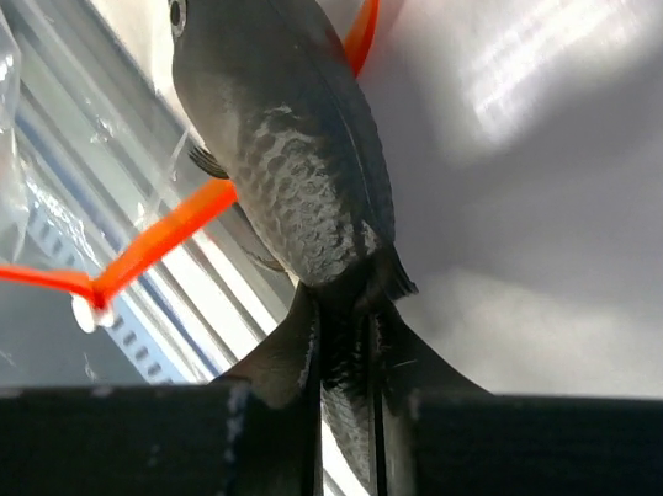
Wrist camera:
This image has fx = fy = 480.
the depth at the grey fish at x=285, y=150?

119 mm

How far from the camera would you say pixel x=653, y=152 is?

116 mm

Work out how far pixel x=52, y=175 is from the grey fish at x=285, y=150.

215 mm

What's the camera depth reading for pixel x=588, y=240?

133 mm

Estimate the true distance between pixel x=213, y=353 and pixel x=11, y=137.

168 mm

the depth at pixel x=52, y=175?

276 mm

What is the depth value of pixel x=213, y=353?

261 mm

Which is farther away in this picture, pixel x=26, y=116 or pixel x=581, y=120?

Pixel x=26, y=116

